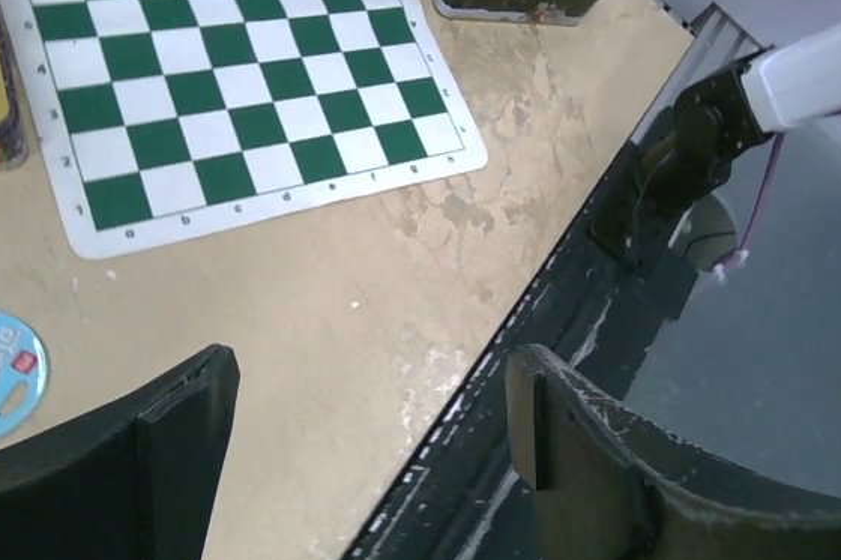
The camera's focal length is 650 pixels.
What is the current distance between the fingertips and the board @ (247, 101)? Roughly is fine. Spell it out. Forty centimetres.
